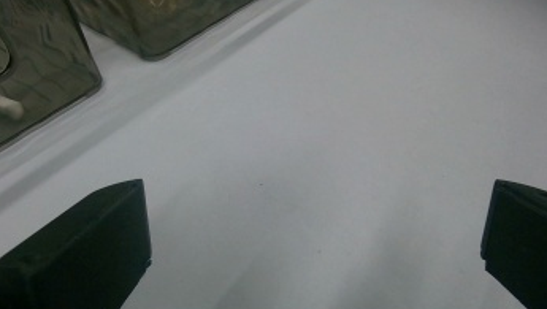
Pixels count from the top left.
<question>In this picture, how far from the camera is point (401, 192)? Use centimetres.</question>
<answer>15.6 cm</answer>
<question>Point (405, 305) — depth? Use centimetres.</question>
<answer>12.4 cm</answer>
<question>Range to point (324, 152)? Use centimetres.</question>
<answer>17.0 cm</answer>
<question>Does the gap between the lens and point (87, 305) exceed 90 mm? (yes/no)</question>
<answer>no</answer>
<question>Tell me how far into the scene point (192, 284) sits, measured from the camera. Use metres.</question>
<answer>0.128 m</answer>
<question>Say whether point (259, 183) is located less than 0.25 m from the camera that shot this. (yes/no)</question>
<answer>yes</answer>
